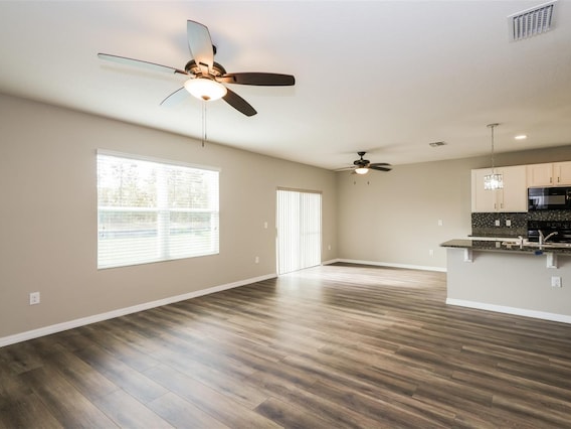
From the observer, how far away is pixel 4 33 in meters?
2.27

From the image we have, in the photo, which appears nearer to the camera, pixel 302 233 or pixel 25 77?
pixel 25 77

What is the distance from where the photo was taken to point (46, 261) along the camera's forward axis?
11.9 feet

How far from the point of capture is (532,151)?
578 centimetres

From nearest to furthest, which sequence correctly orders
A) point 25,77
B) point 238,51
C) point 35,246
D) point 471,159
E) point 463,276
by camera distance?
point 238,51, point 25,77, point 35,246, point 463,276, point 471,159

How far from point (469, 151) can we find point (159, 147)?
5770 mm

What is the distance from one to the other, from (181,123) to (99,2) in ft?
7.88

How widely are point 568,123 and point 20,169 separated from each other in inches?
273

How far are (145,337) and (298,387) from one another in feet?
6.38

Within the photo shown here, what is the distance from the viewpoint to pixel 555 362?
8.60 feet

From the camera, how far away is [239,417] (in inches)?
80.4

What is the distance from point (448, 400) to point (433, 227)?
5586 millimetres

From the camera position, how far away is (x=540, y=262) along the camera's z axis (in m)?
3.77

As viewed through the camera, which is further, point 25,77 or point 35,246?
point 35,246

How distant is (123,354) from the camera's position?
3.01m

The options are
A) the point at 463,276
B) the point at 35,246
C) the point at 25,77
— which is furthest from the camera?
the point at 463,276

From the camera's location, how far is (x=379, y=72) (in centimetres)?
271

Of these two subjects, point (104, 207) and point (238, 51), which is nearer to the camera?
point (238, 51)

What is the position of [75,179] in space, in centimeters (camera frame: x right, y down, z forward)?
(-255, -42, 384)

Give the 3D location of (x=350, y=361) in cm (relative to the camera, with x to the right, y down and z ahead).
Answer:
(60, 134, 276)

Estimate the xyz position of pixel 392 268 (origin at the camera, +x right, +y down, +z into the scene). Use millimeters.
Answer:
(2690, 1345, 7460)

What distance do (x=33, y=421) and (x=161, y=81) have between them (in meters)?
2.85

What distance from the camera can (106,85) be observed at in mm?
3126
